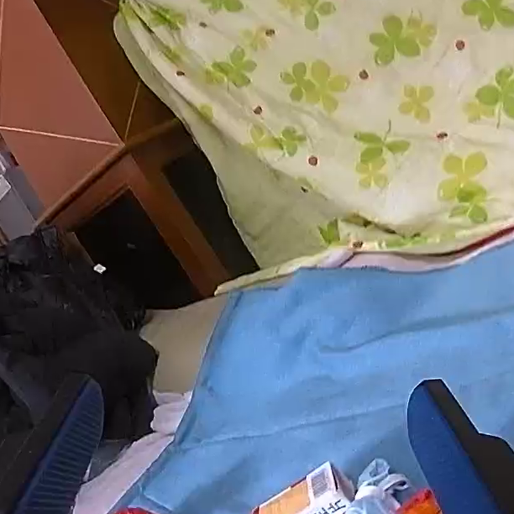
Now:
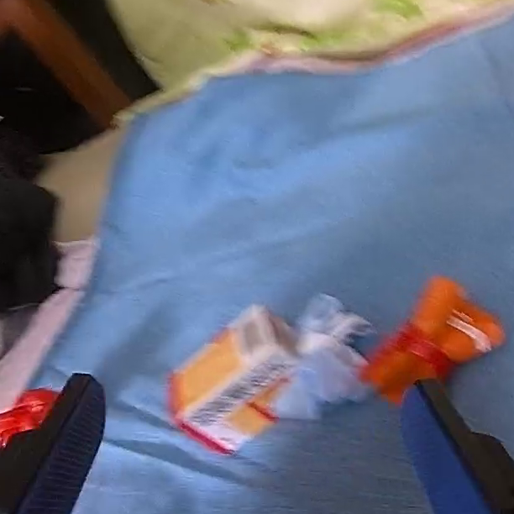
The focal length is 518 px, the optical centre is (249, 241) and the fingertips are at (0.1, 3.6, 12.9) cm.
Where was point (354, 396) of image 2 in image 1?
out of view
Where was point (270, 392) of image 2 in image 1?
out of view
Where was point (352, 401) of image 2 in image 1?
out of view
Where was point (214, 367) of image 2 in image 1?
[287, 505]
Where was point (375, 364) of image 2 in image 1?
[408, 508]
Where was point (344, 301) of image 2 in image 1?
[393, 464]
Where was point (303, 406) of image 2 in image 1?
out of view
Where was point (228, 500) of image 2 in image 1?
out of view
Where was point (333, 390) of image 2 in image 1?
out of view
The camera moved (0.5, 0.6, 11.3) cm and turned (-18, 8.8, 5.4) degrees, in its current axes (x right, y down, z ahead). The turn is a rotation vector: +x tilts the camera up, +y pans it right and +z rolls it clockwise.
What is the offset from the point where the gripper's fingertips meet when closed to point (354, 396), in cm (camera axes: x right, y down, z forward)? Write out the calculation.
Same point in image 1: out of view, so can't triangulate
Estimated depth ≈ 26.1 cm
Right of the camera ≈ 5.6 cm
Down from the camera ≈ 8.2 cm
Offset = (right, down, depth) − fingertips = (5.6, 8.2, 26.1) − (0.1, 3.6, 12.9) = (5.5, 4.6, 13.2) cm
Between the fingers? no
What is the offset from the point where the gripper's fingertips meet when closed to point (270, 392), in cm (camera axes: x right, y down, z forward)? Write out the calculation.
Same point in image 1: out of view, so can't triangulate
Estimated depth ≈ 28.5 cm
Right of the camera ≈ 1.2 cm
Down from the camera ≈ 8.6 cm
Offset = (right, down, depth) − fingertips = (1.2, 8.6, 28.5) − (0.1, 3.6, 12.9) = (1.1, 5.0, 15.6) cm
Between the fingers? no
